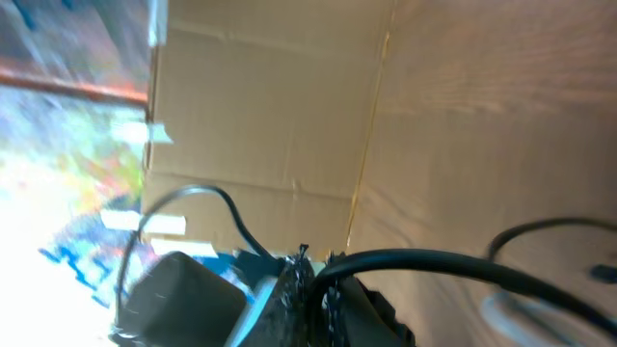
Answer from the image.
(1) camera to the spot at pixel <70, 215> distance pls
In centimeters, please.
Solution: 86.3 centimeters.
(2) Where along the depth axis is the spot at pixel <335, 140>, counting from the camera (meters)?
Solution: 0.891 meters.
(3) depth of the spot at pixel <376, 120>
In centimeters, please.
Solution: 84.4 centimeters.
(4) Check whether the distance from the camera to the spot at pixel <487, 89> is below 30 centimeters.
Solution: No.
